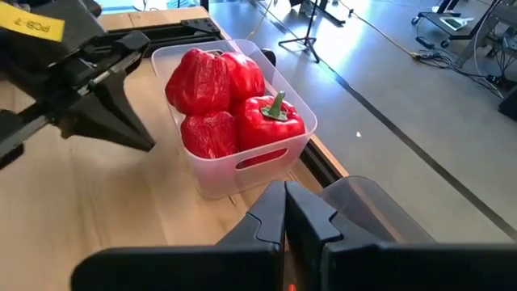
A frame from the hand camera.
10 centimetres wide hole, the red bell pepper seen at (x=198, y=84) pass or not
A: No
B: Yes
B
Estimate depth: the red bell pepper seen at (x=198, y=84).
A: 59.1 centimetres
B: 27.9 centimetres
B
